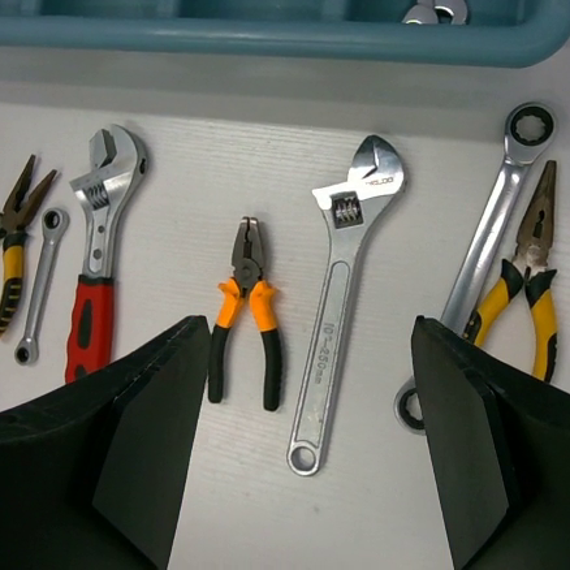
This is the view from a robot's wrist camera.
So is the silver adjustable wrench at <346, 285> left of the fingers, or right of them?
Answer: right
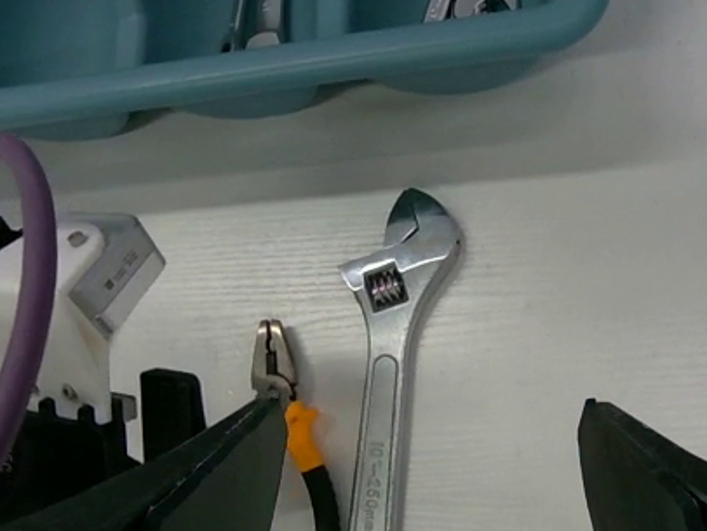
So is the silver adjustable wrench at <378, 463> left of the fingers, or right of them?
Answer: left
